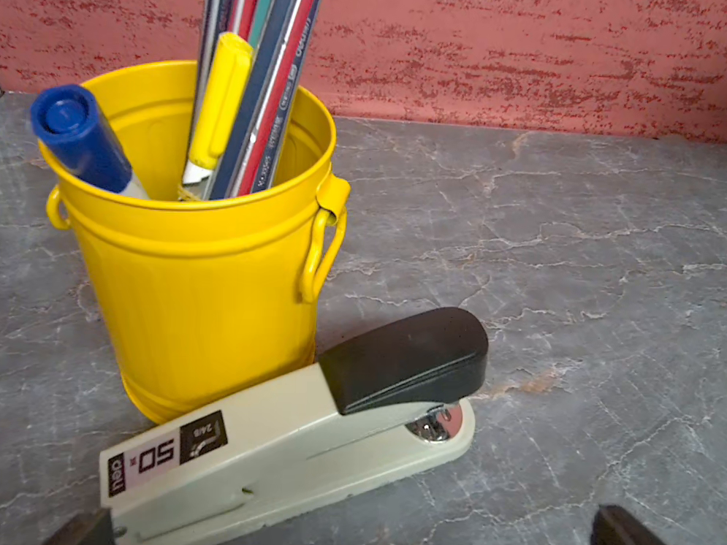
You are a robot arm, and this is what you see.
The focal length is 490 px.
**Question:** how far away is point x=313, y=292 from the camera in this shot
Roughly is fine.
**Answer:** Point x=313, y=292 sits about 18cm away.

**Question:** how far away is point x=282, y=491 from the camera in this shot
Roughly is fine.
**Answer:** Point x=282, y=491 sits about 19cm away.

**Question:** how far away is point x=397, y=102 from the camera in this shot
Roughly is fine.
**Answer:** Point x=397, y=102 sits about 46cm away.

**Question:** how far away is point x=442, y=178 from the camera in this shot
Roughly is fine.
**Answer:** Point x=442, y=178 sits about 37cm away.

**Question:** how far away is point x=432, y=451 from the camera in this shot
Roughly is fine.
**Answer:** Point x=432, y=451 sits about 21cm away.

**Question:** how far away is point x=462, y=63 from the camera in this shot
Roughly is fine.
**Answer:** Point x=462, y=63 sits about 44cm away.

